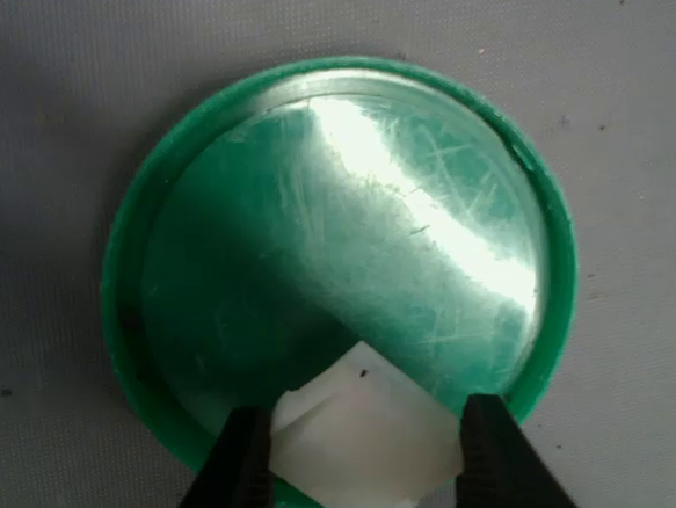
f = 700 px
Query: Is it the case that point (646, 240) lies farther from the camera than point (155, 128)? (yes/no)
Result: Yes.
Query: In this picture, how far from the camera is the green lid located at (343, 217) in inches? No need to be exact.
Result: 5
Query: If I'm looking through this camera, how far away is point (671, 71) in inches? No need to be exact.
Result: 5
Query: Distance, point (60, 467) to the green lid located at (343, 217) in inches? No need to be exact.
Result: 3
Query: Between point (155, 128) and point (646, 240), how far is it in inches? No need to be exact.
Result: 4
Query: How far does point (671, 71) sit from point (546, 115) in inches? No need to be exact.
Result: 1
Query: Estimate depth: point (619, 136). In inches, please. No need to be exact.
Result: 5
